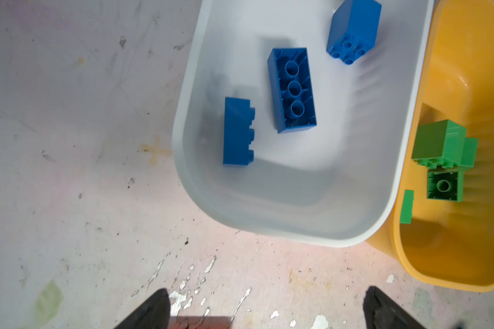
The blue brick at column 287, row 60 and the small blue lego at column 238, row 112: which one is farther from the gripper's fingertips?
blue brick

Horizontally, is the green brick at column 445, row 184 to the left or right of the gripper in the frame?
right

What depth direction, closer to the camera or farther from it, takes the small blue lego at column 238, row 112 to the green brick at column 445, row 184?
farther

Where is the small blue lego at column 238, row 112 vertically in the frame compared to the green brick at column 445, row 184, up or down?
up

